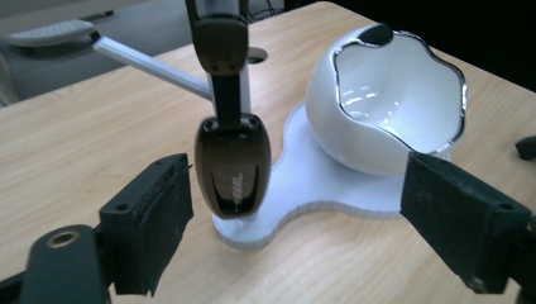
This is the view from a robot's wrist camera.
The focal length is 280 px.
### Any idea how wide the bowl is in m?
0.12 meters

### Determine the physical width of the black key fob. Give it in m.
0.04 meters

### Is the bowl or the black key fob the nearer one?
the black key fob

